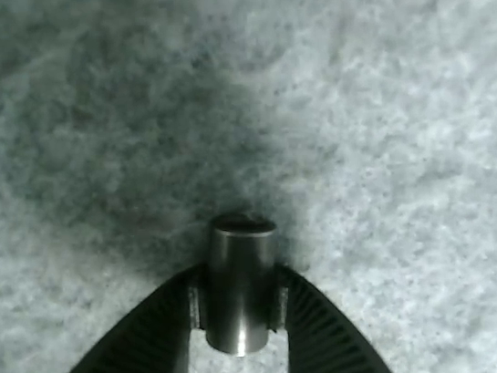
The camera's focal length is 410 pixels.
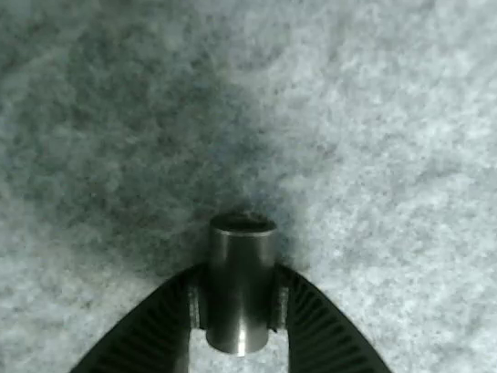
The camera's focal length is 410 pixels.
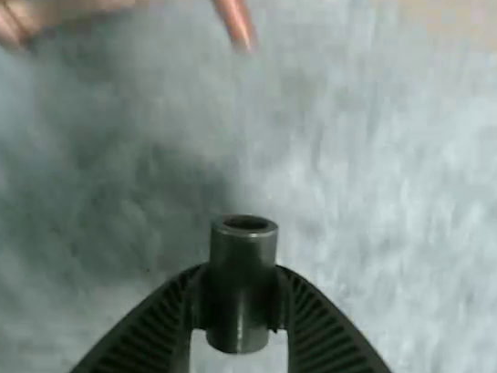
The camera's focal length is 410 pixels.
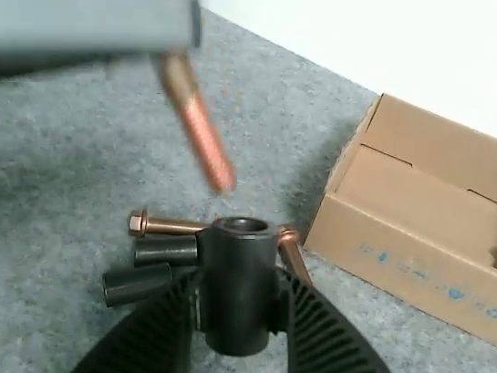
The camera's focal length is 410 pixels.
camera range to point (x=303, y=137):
0.364 metres
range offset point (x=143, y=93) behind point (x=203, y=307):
0.255 metres
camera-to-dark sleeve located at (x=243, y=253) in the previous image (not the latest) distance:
0.103 metres
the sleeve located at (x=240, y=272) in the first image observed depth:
0.101 metres
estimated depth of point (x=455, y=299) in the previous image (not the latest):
0.159 metres
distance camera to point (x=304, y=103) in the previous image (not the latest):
0.163 metres
